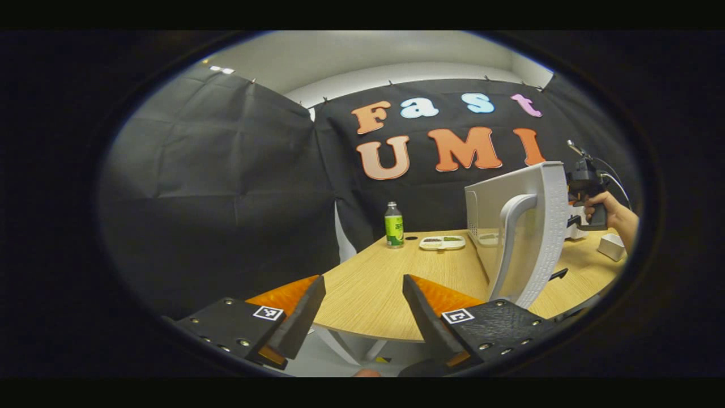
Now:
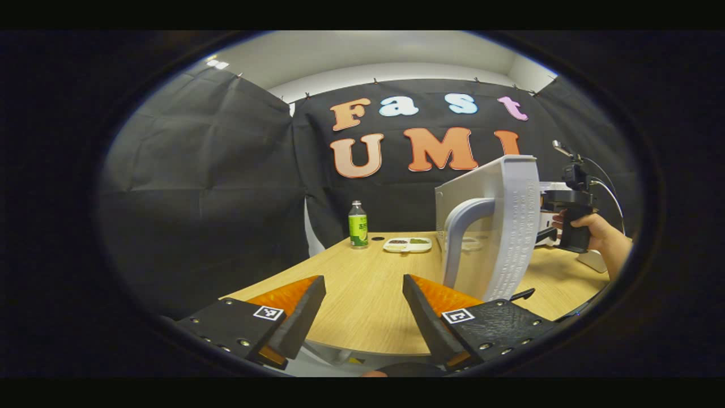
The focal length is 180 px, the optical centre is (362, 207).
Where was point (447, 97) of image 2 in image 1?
[464, 97]
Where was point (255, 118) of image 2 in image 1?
[279, 124]
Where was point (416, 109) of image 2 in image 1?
[436, 110]
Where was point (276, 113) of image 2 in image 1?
[298, 118]
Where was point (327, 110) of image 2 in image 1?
[349, 114]
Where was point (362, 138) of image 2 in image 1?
[388, 141]
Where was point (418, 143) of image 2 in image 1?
[443, 143]
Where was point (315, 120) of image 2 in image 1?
[338, 125]
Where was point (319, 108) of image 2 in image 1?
[340, 112]
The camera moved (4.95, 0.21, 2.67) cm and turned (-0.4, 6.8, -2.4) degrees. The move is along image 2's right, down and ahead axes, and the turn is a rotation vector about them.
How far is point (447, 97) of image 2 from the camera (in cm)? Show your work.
Same point in image 1: (464, 97)
Lens distortion: too large to triangulate
Estimated depth ≈ 76.0 cm
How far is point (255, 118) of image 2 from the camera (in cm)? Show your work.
Same point in image 1: (279, 124)
Lens distortion: too large to triangulate
Estimated depth ≈ 75.6 cm
